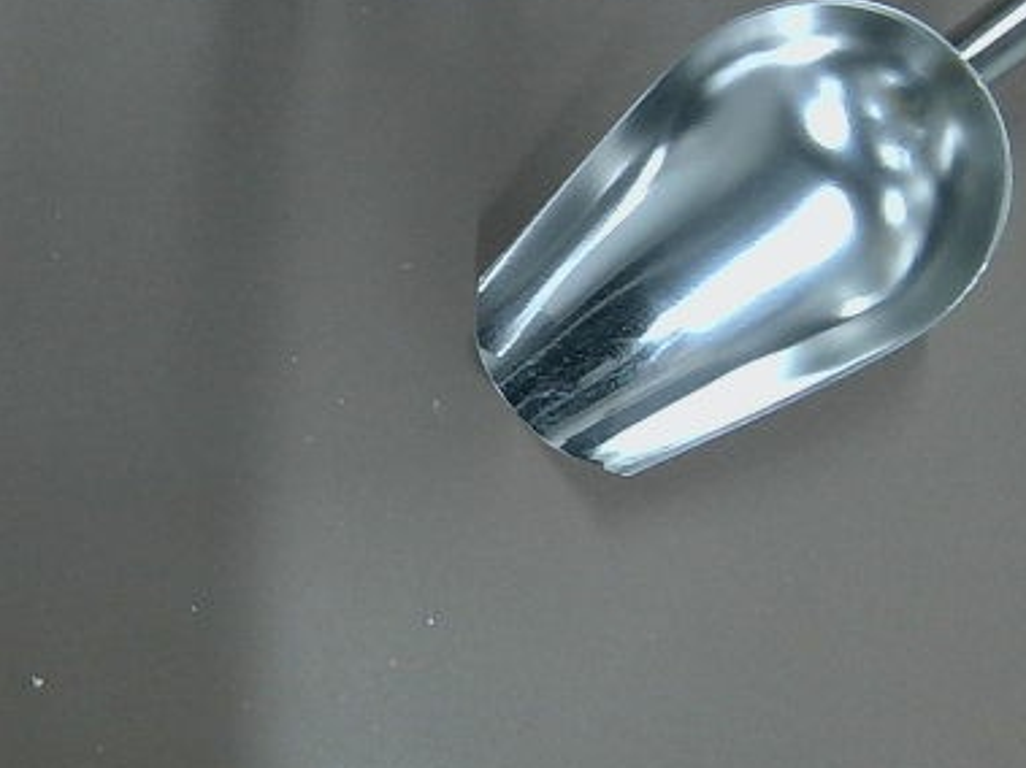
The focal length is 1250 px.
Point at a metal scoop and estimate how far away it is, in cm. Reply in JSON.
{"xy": [751, 228], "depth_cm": 34.5}
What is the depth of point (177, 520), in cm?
36.9
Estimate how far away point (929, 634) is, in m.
0.361
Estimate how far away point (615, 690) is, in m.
0.364
